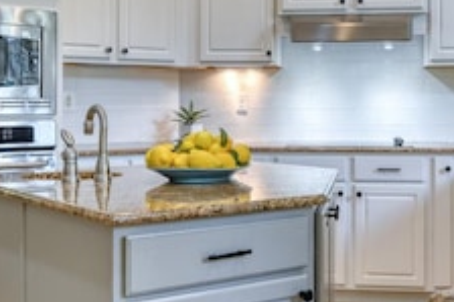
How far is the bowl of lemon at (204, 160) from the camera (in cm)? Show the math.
Endpoints: (145, 159), (251, 155)
Real size ≈ 32.0 cm
Size in the image = √((251 - 145)² + (159 - 155)²) = 106 px
Focal length ≈ 760 px
Depth = focal length · real size / size in the image = 760 · 32.0 / 106 = 229.4 cm
